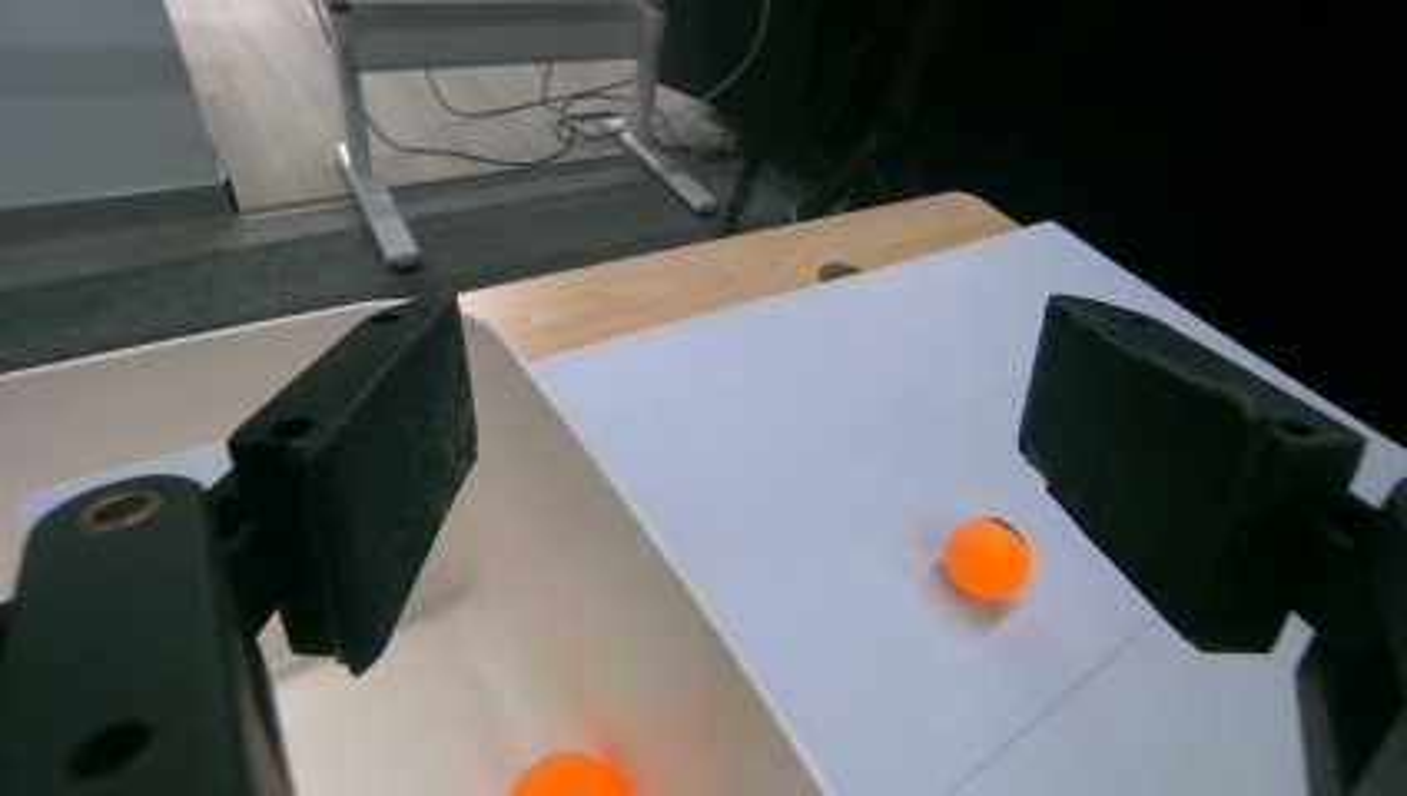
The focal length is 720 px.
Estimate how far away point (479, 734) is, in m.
0.271
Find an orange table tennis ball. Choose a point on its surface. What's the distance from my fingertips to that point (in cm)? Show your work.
Where the fingertips would meet: pixel (734, 366), depth: about 10.8 cm
Orange table tennis ball: pixel (983, 548), depth: about 34.2 cm
Forward = object depth - fingertip depth = 34.2 - 10.8 = 23.4 cm
Right of the fingertips: about 12.9 cm
Down from the fingertips: about 7.6 cm
Total distance = sqrt(forward^2 + right^2 + down^2) = sqrt(23.4^2 + 12.9^2 + 7.6^2) = 27.8 cm
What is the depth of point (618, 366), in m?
0.439
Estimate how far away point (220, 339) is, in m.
0.201
